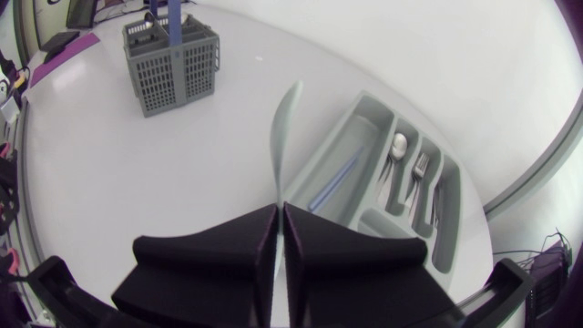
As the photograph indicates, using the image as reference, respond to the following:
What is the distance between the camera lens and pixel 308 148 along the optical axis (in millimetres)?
335

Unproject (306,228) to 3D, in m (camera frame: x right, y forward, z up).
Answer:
(0.007, 0.063, -0.024)

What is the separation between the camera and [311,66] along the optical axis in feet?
1.73

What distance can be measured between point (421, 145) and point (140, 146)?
51.6 cm

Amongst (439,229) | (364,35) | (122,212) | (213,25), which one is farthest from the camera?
(213,25)

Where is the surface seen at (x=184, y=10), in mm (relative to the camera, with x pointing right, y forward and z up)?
(-460, 714, 668)

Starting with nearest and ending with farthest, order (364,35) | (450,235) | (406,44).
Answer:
1. (450,235)
2. (406,44)
3. (364,35)

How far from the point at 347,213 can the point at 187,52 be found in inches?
12.68

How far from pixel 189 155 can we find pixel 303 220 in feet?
0.82

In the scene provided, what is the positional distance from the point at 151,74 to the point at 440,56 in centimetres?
70.8

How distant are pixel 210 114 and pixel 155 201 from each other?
176 mm

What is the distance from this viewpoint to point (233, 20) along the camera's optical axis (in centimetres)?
67.4

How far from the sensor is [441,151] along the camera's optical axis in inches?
13.32

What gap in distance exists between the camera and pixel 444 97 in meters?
0.49

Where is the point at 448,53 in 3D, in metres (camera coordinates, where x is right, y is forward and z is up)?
(0.487, 0.409, 0.296)

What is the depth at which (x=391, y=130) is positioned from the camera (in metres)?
0.33

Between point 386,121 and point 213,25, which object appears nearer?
point 386,121

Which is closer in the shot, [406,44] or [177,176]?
[177,176]

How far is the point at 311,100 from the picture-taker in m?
0.42

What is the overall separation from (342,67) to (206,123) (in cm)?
45.1

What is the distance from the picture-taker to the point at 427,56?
0.46m

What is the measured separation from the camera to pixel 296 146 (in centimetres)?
33.3
